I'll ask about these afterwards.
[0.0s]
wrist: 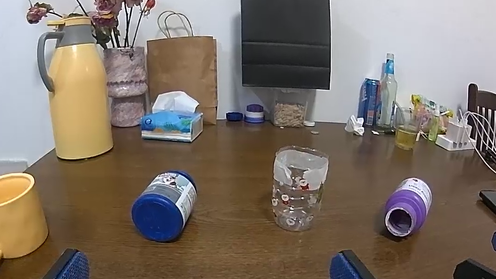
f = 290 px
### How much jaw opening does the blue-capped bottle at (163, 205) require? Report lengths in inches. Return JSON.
{"answer_in": 2.4}

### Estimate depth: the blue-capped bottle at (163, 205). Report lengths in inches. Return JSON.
{"answer_in": 12.0}

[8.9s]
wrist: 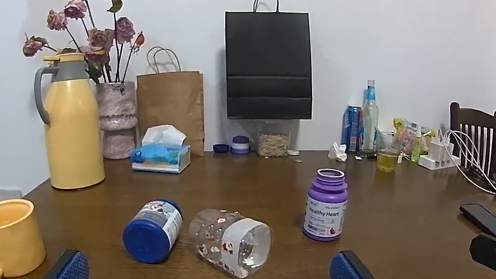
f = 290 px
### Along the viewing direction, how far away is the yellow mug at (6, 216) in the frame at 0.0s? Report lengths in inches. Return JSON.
{"answer_in": 10.3}

